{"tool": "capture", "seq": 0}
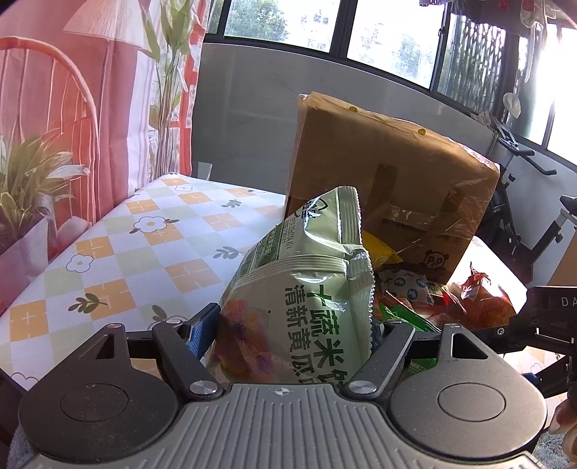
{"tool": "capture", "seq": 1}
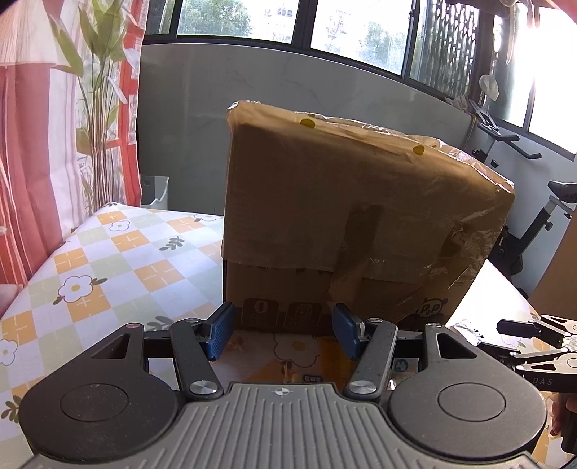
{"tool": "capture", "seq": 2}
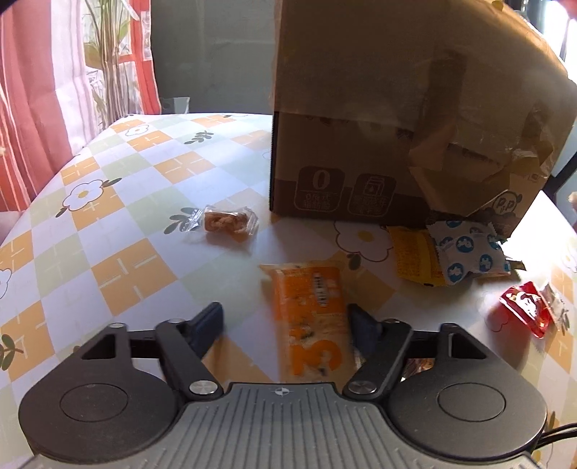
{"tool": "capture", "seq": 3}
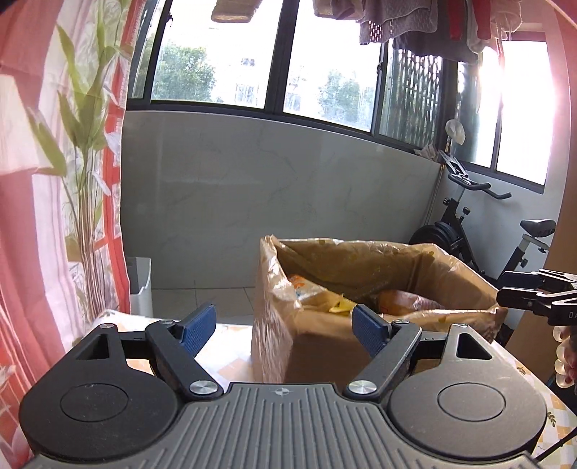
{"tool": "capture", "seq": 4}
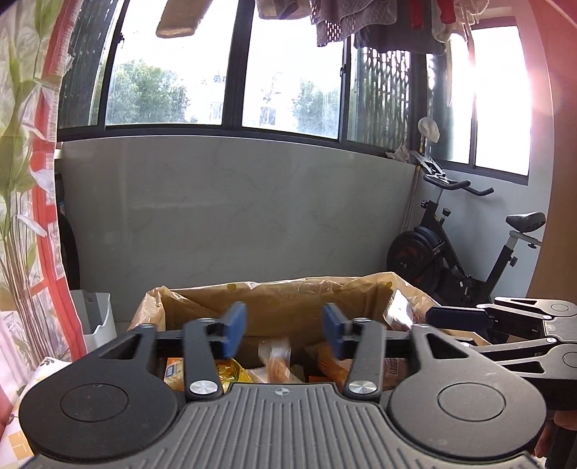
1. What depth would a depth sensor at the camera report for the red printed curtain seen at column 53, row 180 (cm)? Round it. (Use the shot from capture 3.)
31 cm.
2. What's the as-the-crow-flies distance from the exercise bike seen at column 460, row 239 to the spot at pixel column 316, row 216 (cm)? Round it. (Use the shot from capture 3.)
95 cm.
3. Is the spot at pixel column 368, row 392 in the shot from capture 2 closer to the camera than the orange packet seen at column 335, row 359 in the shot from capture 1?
Yes.
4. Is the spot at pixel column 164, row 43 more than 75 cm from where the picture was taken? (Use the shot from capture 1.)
Yes.
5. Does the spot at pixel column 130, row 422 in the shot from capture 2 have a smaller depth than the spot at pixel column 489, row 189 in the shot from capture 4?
Yes.
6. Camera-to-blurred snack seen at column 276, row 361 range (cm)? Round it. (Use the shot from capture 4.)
29 cm.
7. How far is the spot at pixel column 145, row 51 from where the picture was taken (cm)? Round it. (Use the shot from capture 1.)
98 cm.
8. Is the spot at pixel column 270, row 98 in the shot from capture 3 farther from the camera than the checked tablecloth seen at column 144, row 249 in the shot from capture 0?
Yes.
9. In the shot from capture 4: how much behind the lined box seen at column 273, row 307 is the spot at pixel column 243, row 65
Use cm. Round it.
99 cm.
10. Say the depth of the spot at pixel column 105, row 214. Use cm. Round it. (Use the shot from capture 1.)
45 cm.
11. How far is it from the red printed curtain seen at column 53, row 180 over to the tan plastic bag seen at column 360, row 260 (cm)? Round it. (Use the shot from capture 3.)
51 cm.
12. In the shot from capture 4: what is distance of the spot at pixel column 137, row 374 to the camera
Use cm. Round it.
6 cm.
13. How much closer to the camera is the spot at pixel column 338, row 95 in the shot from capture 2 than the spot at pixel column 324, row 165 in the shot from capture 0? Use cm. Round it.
16 cm.
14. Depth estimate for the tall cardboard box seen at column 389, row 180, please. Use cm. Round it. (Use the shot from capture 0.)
31 cm.
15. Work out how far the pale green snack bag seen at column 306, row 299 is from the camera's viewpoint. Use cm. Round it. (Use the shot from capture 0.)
11 cm.
